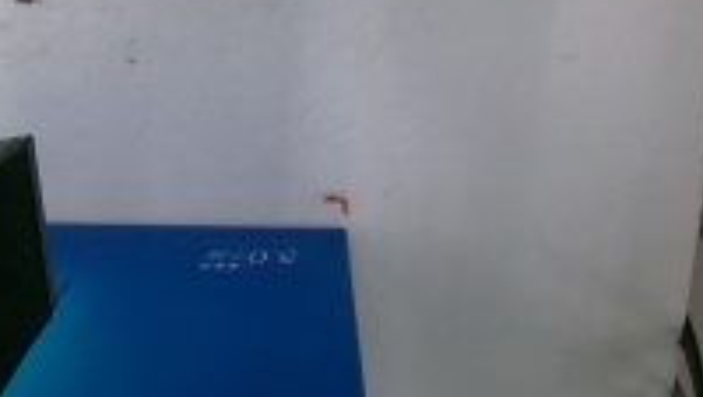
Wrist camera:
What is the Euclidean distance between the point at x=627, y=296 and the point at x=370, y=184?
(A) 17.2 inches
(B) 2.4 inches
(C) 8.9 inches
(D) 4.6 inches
(D) 4.6 inches
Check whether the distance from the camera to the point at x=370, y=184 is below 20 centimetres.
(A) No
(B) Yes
(A) No
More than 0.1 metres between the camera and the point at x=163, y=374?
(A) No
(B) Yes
(B) Yes
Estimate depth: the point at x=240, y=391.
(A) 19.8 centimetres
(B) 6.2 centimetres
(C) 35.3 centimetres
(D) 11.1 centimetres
(A) 19.8 centimetres
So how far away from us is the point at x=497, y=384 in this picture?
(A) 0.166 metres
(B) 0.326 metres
(B) 0.326 metres
